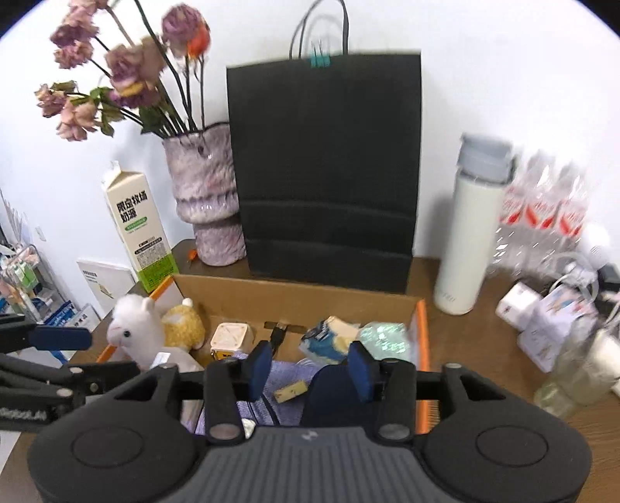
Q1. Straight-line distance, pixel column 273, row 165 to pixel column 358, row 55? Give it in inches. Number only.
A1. 7.0

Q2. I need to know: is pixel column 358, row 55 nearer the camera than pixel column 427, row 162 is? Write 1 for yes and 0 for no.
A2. 1

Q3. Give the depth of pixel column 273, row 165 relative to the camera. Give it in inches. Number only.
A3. 13.9

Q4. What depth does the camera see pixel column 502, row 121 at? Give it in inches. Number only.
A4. 11.9

